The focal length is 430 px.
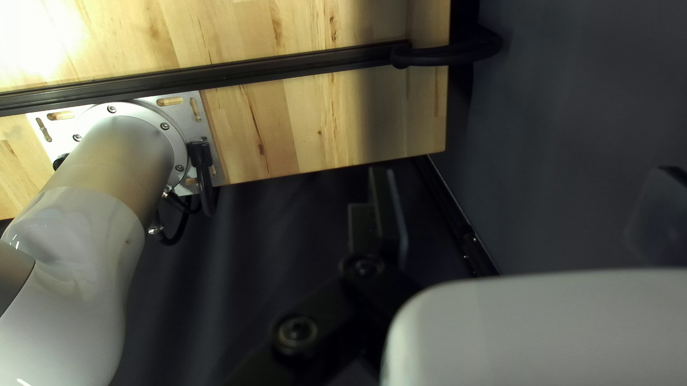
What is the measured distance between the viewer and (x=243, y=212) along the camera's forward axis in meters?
0.801

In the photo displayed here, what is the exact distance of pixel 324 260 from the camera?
0.706 metres

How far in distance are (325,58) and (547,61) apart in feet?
0.740

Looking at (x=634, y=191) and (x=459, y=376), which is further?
(x=634, y=191)

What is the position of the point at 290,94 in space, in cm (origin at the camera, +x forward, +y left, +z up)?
(49.0, 6.0, 11.2)

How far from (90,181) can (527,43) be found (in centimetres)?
44.2

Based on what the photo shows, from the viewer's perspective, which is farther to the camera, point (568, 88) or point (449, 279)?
point (449, 279)

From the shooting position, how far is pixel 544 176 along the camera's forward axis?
0.471m

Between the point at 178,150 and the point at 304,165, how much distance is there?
150 mm

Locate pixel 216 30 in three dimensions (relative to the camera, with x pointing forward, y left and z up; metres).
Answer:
(0.443, 0.131, 0.169)

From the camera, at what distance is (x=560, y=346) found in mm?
67

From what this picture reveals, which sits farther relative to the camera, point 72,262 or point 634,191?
point 634,191

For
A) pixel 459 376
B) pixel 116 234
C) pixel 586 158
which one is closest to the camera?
pixel 459 376

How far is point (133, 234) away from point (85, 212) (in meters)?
0.040

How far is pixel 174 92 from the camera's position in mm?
466

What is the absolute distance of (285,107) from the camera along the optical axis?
0.496m

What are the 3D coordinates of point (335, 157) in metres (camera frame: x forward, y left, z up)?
(0.543, 0.010, 0.044)

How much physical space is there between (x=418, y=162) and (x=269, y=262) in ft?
1.121

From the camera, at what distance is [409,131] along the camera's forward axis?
535 millimetres

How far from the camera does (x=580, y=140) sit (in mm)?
405

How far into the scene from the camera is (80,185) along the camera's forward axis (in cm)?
34.8

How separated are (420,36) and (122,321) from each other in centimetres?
39.5

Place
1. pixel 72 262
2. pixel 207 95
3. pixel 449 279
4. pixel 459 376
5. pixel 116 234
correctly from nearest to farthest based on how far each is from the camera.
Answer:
pixel 459 376, pixel 72 262, pixel 116 234, pixel 207 95, pixel 449 279
